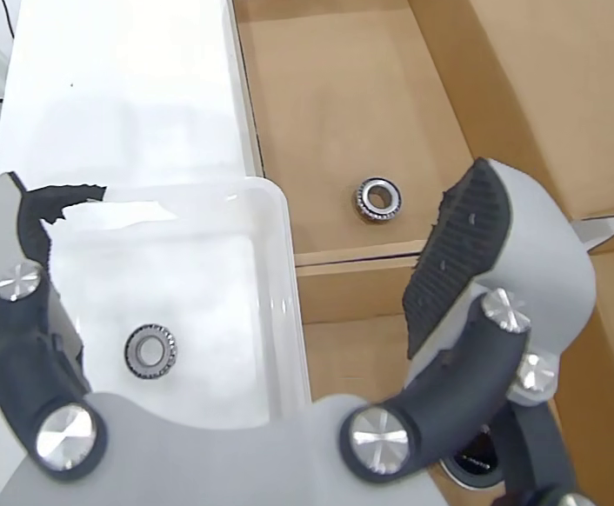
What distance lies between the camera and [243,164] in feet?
1.190

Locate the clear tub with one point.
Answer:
(283, 268)

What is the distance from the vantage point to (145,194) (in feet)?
0.827

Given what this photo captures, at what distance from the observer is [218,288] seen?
1.111ft

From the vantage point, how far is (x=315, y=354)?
338mm

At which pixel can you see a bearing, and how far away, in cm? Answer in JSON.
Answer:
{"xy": [150, 351], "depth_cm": 31.4}

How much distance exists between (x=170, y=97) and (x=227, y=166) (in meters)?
0.092

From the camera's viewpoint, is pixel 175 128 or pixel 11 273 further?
pixel 175 128

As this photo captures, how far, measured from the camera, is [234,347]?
332 millimetres

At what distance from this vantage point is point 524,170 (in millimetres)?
341

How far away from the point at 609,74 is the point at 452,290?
345 millimetres

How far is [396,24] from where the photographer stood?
16.24 inches

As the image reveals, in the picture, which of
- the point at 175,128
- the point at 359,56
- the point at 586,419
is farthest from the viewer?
the point at 359,56

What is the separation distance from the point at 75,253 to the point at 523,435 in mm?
330

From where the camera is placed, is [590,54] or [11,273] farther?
[590,54]

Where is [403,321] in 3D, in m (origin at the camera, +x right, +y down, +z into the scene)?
(0.072, 0.050, 0.351)

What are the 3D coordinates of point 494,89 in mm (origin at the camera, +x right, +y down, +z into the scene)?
(161, -138, 351)

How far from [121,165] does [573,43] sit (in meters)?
0.400

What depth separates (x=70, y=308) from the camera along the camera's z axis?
12.52 inches
